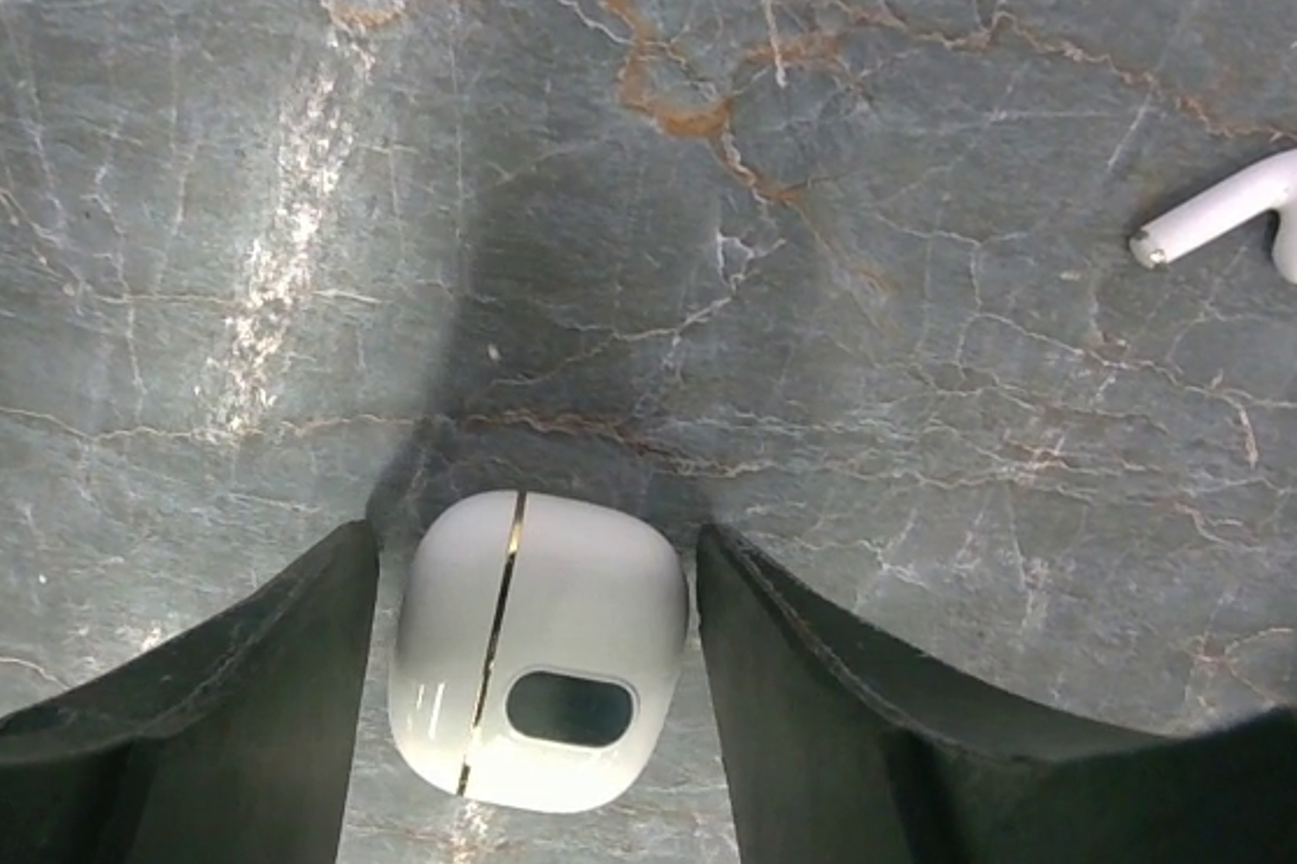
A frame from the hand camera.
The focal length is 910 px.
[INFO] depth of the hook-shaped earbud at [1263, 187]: 123 millimeters
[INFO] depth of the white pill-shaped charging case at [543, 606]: 136 millimeters
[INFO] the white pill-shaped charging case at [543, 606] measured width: 45 millimeters
